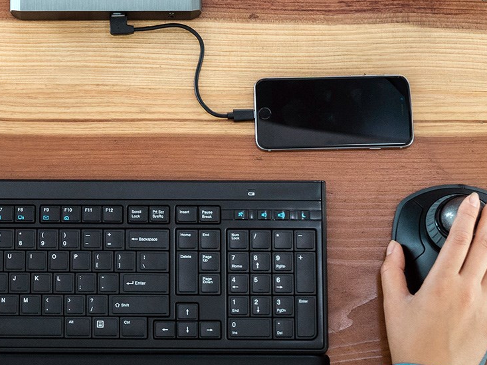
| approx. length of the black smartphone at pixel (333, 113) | 139 mm |
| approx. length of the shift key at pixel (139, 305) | 50 mm |
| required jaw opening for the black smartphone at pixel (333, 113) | 63 mm |
